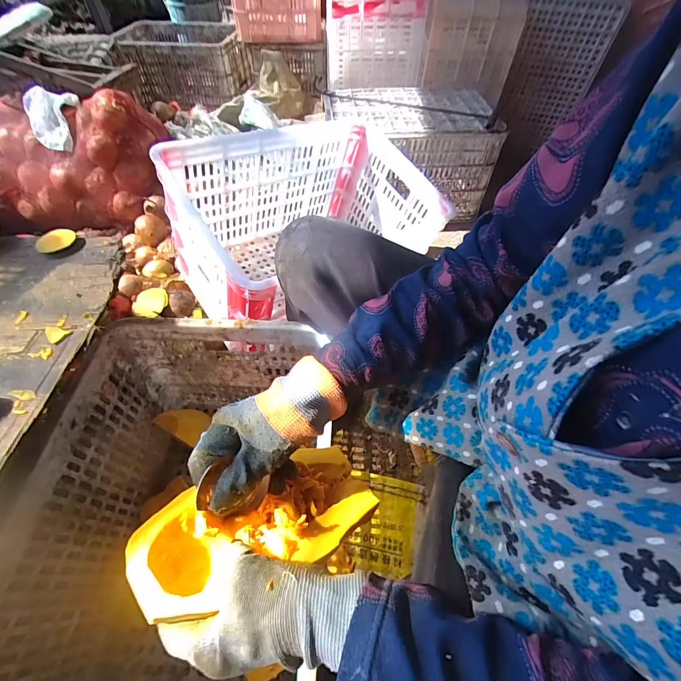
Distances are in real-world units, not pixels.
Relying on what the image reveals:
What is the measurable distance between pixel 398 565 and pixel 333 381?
0.475 m

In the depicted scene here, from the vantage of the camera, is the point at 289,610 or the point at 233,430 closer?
the point at 289,610

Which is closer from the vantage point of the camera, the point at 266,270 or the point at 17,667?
the point at 17,667

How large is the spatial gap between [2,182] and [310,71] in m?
2.074

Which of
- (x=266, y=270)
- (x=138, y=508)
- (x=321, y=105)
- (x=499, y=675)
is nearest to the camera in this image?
(x=499, y=675)

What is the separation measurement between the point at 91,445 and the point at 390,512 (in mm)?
499

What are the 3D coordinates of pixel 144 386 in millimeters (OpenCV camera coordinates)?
(-349, 82, 607)

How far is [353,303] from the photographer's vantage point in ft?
1.244

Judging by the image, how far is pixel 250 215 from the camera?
0.870 metres

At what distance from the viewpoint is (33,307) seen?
0.447 meters

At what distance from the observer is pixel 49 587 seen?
1.381 ft

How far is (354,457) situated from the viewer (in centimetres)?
70.0

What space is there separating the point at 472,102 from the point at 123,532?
1392mm

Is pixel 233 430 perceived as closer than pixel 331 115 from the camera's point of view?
Yes

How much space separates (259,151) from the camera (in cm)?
74.4

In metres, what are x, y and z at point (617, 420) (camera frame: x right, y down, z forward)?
(0.123, 0.035, 0.151)

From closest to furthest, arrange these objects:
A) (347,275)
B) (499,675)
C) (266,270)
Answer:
(499,675) → (347,275) → (266,270)

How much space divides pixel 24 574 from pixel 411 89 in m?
1.518

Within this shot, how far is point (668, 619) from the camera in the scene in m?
0.137

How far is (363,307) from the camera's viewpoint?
1.093ft

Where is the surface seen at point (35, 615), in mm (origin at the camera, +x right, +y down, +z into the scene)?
(-359, 324, 401)

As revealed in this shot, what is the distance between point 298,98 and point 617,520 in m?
2.086

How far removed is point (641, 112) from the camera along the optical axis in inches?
6.12
